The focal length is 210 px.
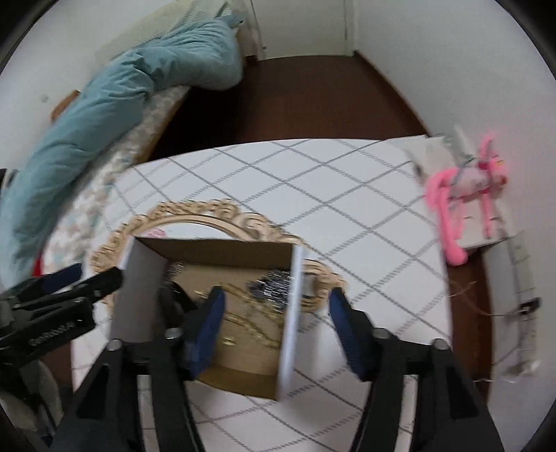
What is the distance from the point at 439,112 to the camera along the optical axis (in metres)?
0.62

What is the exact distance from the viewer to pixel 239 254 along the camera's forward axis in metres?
0.20

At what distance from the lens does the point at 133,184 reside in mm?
341

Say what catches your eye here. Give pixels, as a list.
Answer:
- pink plush toy [462, 194]

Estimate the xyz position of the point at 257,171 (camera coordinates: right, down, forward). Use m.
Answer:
(-0.028, -0.093, 0.298)

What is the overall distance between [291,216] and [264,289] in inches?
3.67

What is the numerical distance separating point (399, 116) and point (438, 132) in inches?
13.65

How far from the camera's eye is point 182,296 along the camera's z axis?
0.647 feet

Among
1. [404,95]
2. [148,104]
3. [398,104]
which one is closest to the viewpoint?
[148,104]

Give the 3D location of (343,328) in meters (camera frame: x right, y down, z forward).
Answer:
(0.031, 0.042, 0.089)

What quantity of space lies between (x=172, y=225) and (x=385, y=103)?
4.525 feet

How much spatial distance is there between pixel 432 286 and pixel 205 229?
0.29 m

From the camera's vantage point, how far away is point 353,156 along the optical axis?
0.941 ft

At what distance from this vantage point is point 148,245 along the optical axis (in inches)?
8.33

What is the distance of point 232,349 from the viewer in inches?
7.85

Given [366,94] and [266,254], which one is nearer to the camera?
[266,254]

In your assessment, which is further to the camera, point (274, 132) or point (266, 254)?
point (274, 132)

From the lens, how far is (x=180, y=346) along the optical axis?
0.234 feet
